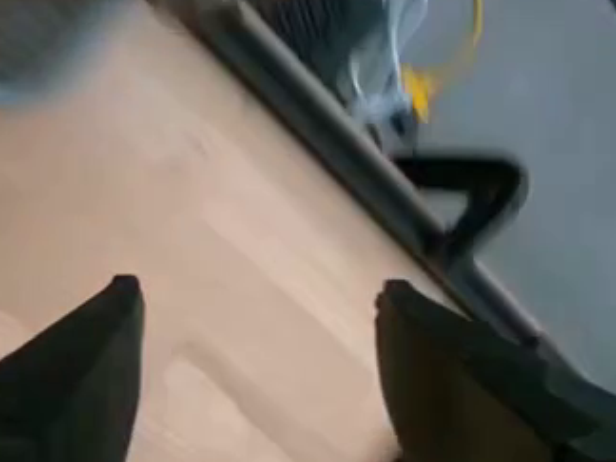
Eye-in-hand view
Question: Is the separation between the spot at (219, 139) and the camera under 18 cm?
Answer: no

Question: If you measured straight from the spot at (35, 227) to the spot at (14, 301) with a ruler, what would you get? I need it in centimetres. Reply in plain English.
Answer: Close to 3.7 cm.

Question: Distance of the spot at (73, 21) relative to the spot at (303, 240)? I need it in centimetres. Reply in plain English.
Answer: 16.5 cm or so.

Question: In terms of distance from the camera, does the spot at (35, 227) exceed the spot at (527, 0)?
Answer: no

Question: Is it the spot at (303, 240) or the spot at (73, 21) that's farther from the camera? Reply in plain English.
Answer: The spot at (303, 240), I'd say.

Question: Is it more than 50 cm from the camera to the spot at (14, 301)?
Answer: no

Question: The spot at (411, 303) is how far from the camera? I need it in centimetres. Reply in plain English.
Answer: It's roughly 9.8 cm from the lens.

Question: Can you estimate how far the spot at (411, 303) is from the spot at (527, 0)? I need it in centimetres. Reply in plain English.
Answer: Somewhere around 152.8 cm.

